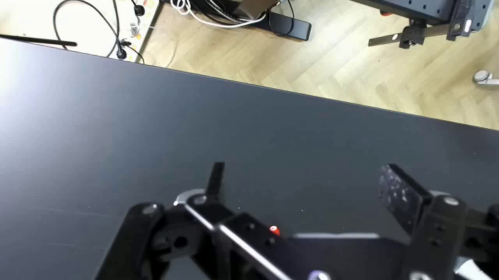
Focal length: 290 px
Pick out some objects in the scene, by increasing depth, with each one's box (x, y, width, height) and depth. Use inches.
black metal stand: [368, 0, 120, 49], 20.0 in
black power plug: [117, 47, 10, 13], 43.1 in
white power strip: [120, 0, 40, 62], 43.6 in
black metal stand: [162, 0, 150, 41], 46.6 in
white object: [473, 70, 26, 15], 57.7 in

